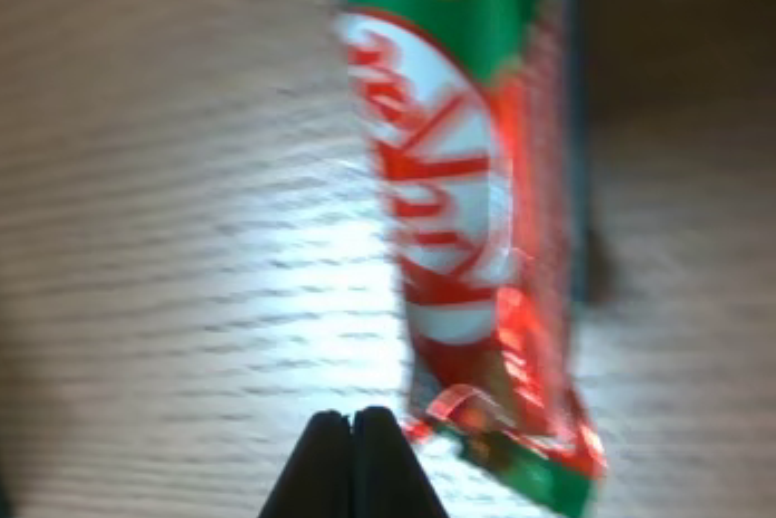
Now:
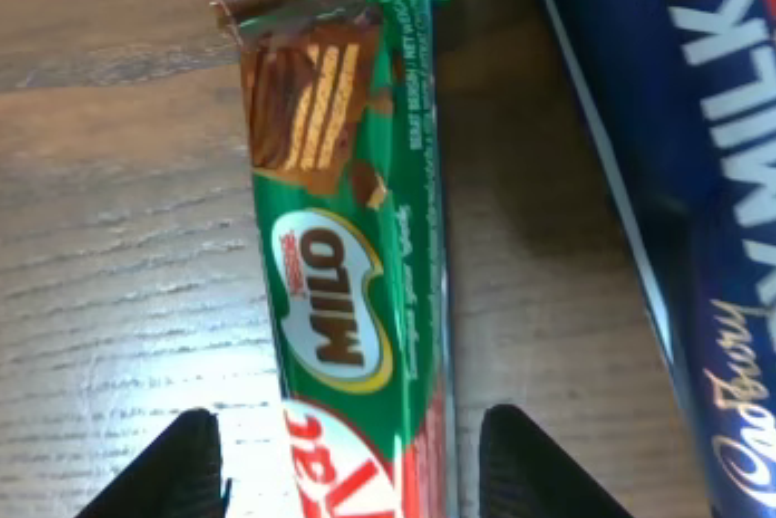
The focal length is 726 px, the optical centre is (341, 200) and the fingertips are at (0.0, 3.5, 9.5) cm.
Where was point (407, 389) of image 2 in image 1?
out of view
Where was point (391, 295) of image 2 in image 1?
out of view
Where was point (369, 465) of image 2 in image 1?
[460, 97]
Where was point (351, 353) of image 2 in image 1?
out of view
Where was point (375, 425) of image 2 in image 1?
[469, 42]
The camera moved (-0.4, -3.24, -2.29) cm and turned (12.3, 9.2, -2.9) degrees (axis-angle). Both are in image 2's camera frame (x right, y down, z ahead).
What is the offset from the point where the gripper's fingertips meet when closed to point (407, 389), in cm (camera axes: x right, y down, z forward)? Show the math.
In image 1: out of view, so can't triangulate
Depth by eye ≈ 10.6 cm
Right of the camera = (x − centre x) × depth ÷ focal length = (407 − 341) × 10.6 ÷ 726 = 1.0 cm
Down from the camera = (y − centre y) × depth ÷ focal length = (389 − 200) × 10.6 ÷ 726 = 2.8 cm
Offset = (right, down, depth) − fingertips = (1.0, 2.8, 10.6) − (0.0, 3.5, 9.5) = (1.0, -0.7, 1.1) cm
Is that point where the fingertips would close? maybe
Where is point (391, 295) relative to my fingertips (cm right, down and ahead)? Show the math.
In image 1: out of view, so can't triangulate
Depth by eye ≈ 10.4 cm
Right of the camera = (x − centre x) × depth ÷ focal length = (391 − 341) × 10.4 ÷ 726 = 0.7 cm
Down from the camera = (y − centre y) × depth ÷ focal length = (295 − 200) × 10.4 ÷ 726 = 1.4 cm
Offset = (right, down, depth) − fingertips = (0.7, 1.4, 10.4) − (0.0, 3.5, 9.5) = (0.7, -2.1, 0.9) cm
Is that point where the fingertips would close? no
